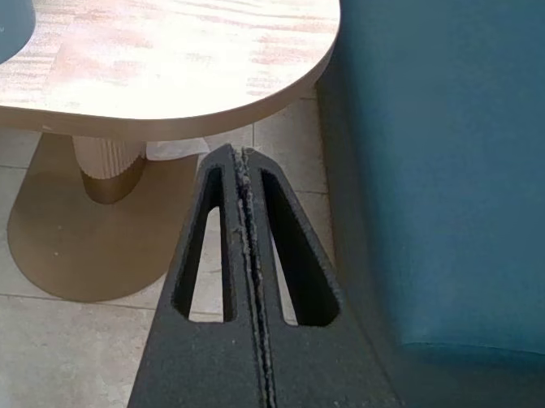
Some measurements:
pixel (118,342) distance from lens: 95.8cm
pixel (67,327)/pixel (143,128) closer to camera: pixel (143,128)
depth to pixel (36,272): 101.3cm
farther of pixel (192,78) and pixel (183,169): pixel (183,169)
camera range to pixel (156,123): 31.2cm
